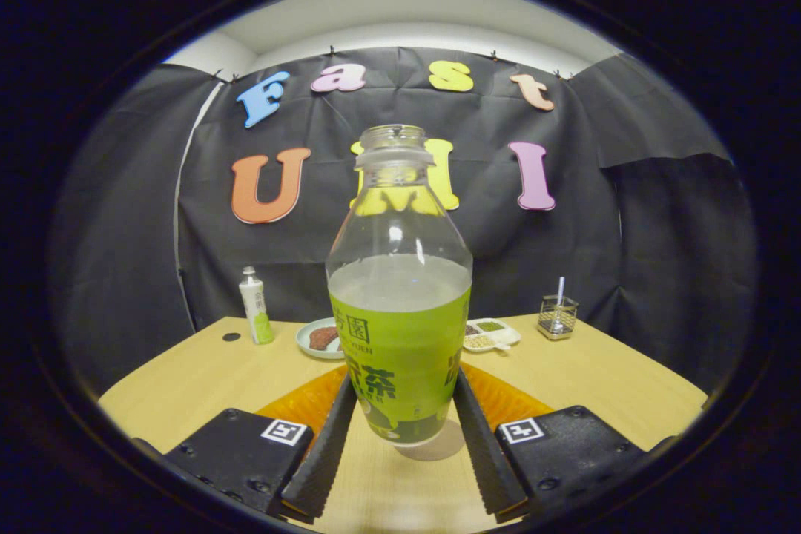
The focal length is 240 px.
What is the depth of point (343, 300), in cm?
8.6
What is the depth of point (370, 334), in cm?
8.5
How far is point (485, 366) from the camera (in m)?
0.413
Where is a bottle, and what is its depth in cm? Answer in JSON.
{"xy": [397, 265], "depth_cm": 8.4}
